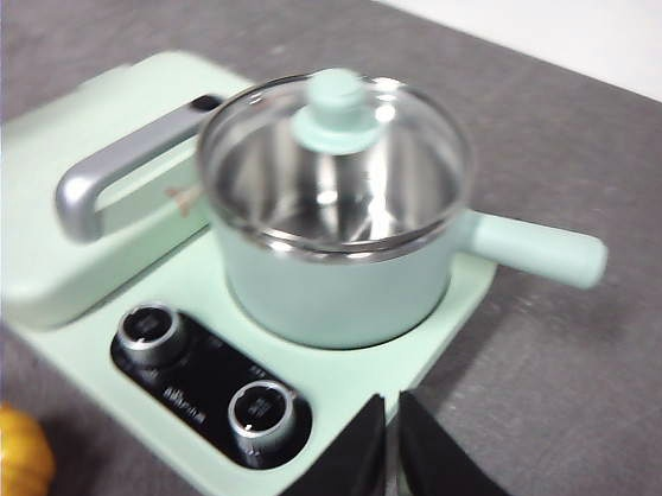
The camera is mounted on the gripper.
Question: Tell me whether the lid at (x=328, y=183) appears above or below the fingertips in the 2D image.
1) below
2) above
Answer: 2

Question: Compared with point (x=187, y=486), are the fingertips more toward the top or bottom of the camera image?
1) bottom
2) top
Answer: 2

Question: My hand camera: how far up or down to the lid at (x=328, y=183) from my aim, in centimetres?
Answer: Up: 0.7 cm

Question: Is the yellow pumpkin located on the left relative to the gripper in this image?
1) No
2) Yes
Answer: 2

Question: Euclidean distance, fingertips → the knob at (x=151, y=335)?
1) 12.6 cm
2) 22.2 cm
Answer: 2

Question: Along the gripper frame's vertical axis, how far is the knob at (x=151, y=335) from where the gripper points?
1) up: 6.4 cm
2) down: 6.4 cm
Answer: 2

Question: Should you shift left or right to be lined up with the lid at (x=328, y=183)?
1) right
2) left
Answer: 2

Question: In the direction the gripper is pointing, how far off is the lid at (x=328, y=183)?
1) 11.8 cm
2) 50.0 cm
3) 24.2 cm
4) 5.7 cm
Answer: 3

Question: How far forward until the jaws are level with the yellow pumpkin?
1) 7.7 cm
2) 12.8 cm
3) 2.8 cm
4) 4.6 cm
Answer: 2

